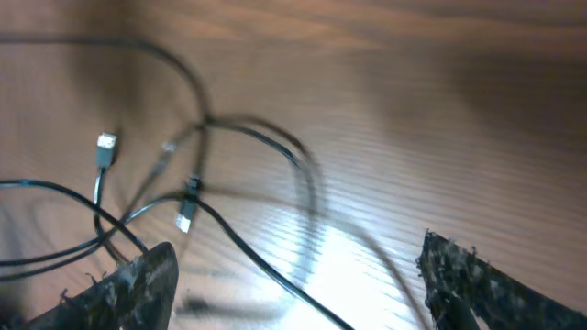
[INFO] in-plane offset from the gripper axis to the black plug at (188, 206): Left: 8.4 cm / down: 6.2 cm.
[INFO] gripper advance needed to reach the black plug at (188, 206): 13.4 cm.
